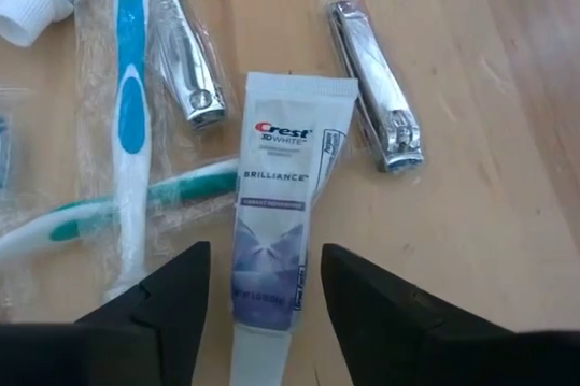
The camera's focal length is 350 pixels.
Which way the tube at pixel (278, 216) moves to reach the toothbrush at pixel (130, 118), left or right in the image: left.
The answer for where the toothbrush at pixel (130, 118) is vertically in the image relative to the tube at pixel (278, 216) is up.
